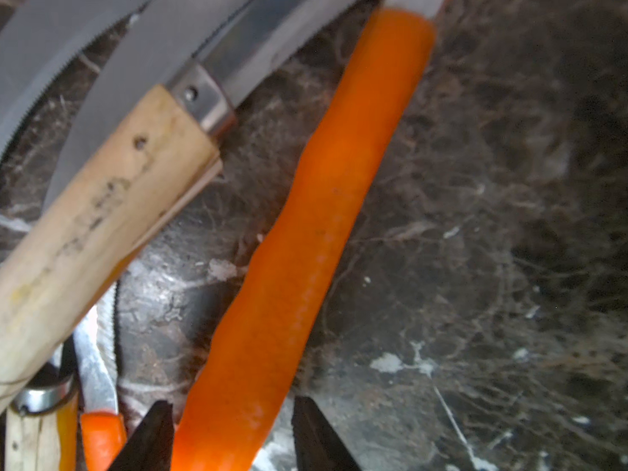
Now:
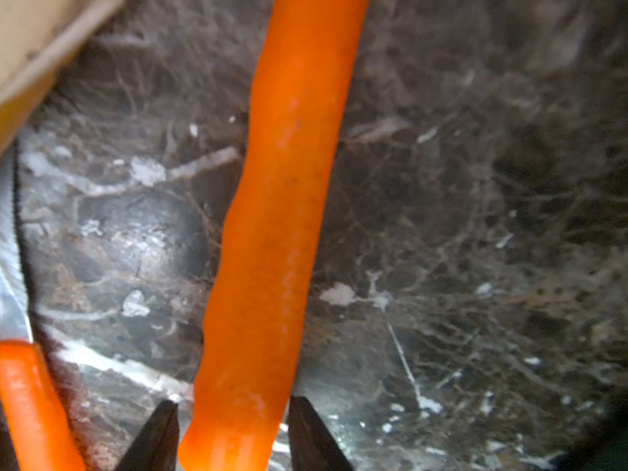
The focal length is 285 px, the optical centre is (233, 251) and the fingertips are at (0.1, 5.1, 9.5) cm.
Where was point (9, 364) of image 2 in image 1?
[99, 435]
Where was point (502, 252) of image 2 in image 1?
[532, 321]
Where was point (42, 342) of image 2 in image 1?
[123, 413]
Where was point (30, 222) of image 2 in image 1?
[124, 312]
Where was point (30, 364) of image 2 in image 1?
[115, 434]
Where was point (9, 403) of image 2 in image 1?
out of view
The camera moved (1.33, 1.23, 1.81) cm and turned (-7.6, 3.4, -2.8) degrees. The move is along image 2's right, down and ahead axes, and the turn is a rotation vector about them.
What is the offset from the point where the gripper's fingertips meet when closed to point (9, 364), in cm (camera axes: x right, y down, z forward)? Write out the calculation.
In image 1: (99, 435)
Lens distortion: small
Corrected for the turn = (99, 435) rotated by (7.6, -3.4, 2.8) degrees = (81, 383)
Shift in x = 81 − 9 = 72 px
Pixels from centre = 81 − 233 = -152 px
Depth = (focal length × move right − pixels from centre × move ahead) / shift = (285 × 1.33 − (-152) × 1.81) / 72 = (379.05 − (-275.12)) / 72 = 654.17 / 72 = 9.1 cm
Right of the camera ≈ -7.2 cm
Down from the camera ≈ 3.4 cm
From the fingertips = (right, down, depth) − fingertips = (-7.2, 3.4, 9.1) − (0.1, 5.1, 9.5) = (-7.3, -1.7, -0.4) cm
Would the fingertips close on that exact spot? no
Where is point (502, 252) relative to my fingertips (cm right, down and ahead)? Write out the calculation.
In image 1: (532, 321)
Lens distortion: small, but non-square pixels can throw off triangulation
Estimated depth ≈ 7.8 cm
Right of the camera = (x − centre x) × depth / focal length = (502 − 233) × 7.8 / 285 = 7.4 cm
Down from the camera = (y − centre y) × depth / focal length = (252 − 251) × 7.8 / 285 = 0.0 cm
From the fingertips = (right, down, depth) − fingertips = (7.4, 0.0, 7.8) − (0.1, 5.1, 9.5) = (7.3, -5.1, -1.7) cm
Would the fingertips close on that exact spot? no
